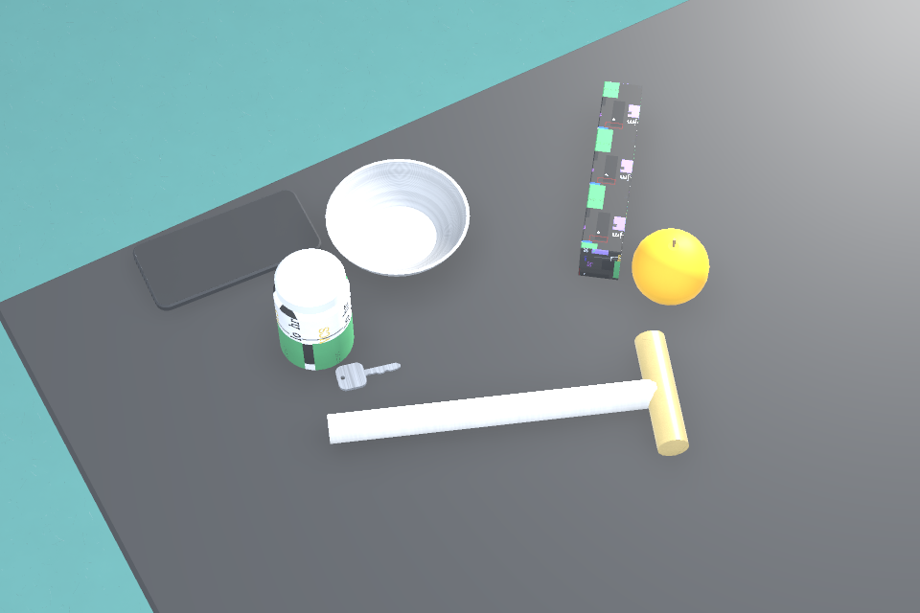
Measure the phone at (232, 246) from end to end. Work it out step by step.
True span ≈ 15.9 cm
Opposite edges: (144, 281), (308, 217)
Span in the image = √((308 − 144)² + (281 − 217)²) = 176 px
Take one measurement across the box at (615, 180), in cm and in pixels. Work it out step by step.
True span ≈ 3.6 cm
Opposite edges: (590, 177), (630, 183)
Span in the image = √((630 − 590)² + (183 − 177)²) = 40 px
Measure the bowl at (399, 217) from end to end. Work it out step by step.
True span ≈ 12.8 cm
Opposite edges: (326, 217), (469, 217)
Span in the image = 469 − 326 = 143 px
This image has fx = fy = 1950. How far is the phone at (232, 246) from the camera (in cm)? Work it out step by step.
Distance from the camera = focal length × true span ÷ span in the image = 1950 × 15.9 ÷ 176 = 176.2 cm
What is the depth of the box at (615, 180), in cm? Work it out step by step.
Distance from the camera = focal length × true span ÷ span in the image = 1950 × 3.6 ÷ 40 = 175.5 cm
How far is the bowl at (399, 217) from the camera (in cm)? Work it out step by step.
Distance from the camera = focal length × true span ÷ span in the image = 1950 × 12.8 ÷ 143 = 174.5 cm
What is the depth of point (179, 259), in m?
1.748
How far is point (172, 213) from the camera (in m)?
2.889
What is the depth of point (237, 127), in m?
2.980
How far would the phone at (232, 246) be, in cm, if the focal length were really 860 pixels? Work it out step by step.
Distance from the camera = focal length × true span ÷ span in the image = 860 × 15.9 ÷ 176 = 77.7 cm
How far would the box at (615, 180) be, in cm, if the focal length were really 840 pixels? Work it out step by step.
Distance from the camera = focal length × true span ÷ span in the image = 840 × 3.6 ÷ 40 = 75.6 cm
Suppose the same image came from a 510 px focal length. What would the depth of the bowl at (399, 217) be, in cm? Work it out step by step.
Distance from the camera = focal length × true span ÷ span in the image = 510 × 12.8 ÷ 143 = 45.7 cm
